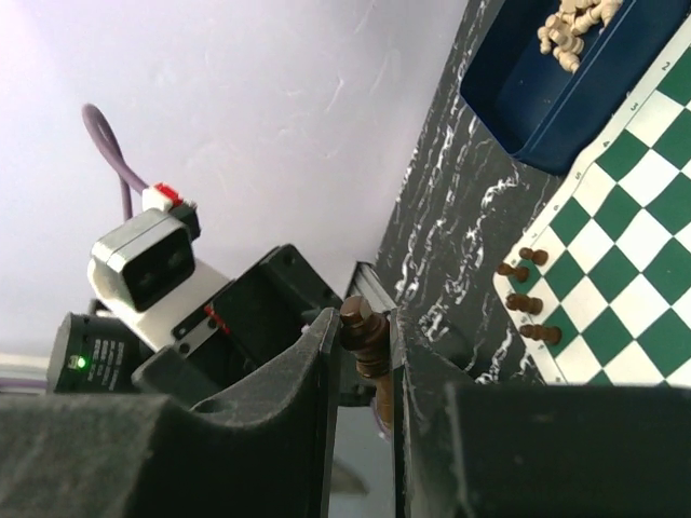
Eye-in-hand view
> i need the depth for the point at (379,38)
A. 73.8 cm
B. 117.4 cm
A. 73.8 cm
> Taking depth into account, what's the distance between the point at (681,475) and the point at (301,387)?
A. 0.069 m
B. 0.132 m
A. 0.069 m
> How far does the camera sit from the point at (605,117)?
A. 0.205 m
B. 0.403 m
B. 0.403 m
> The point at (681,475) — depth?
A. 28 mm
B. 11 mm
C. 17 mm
A. 28 mm
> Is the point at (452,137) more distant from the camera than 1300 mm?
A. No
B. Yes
A. No
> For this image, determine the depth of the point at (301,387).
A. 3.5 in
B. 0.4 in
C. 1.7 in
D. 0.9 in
A. 3.5 in
